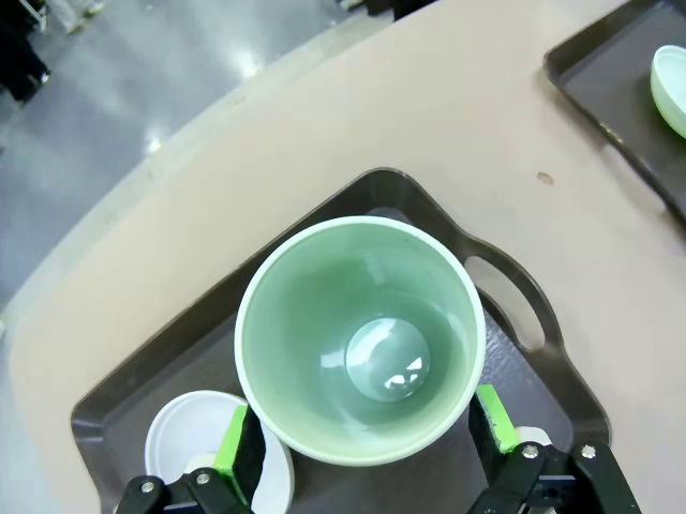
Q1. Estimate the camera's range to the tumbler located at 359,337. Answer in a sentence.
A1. I'd estimate 21.7 cm.

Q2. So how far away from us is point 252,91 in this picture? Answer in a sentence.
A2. The camera is 145.8 cm from point 252,91.

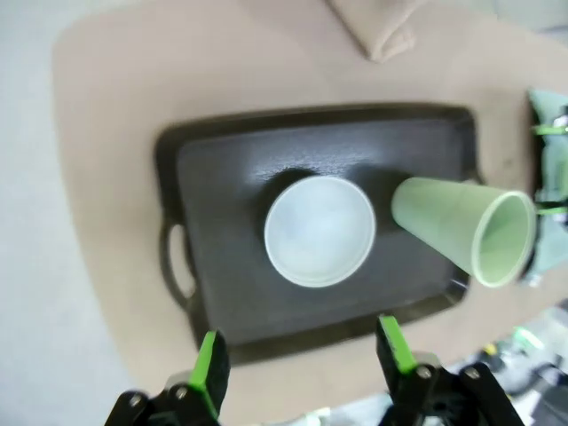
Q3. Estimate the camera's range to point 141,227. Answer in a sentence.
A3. I'd estimate 32.2 cm.

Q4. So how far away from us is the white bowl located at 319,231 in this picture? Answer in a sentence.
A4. The camera is 36.6 cm from the white bowl located at 319,231.

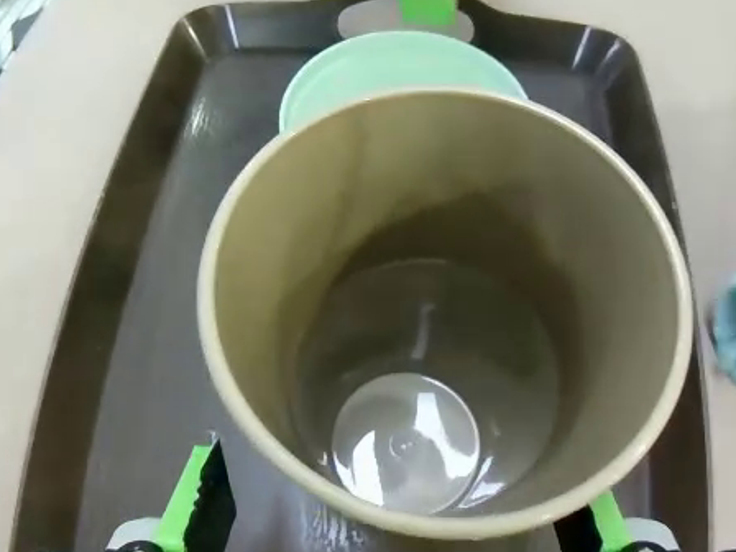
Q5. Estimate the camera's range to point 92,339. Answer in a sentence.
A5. I'd estimate 25.7 cm.

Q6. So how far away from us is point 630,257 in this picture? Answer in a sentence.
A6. The camera is 11.2 cm from point 630,257.

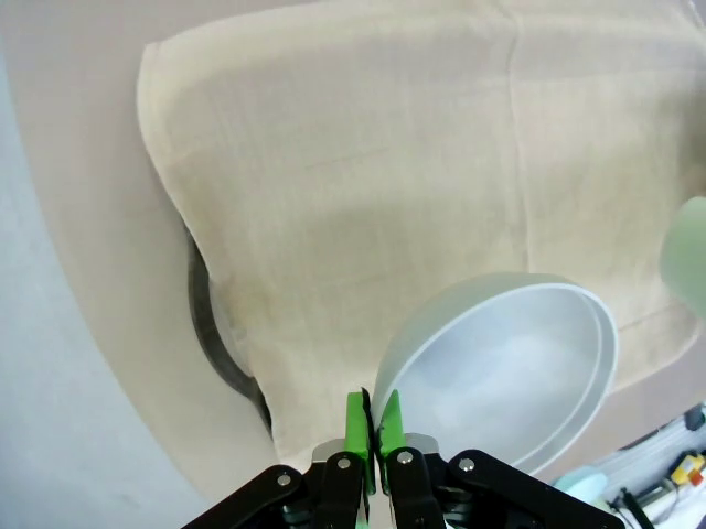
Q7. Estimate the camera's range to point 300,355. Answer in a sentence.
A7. I'd estimate 26.1 cm.

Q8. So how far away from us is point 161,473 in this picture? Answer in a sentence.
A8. The camera is 28.6 cm from point 161,473.

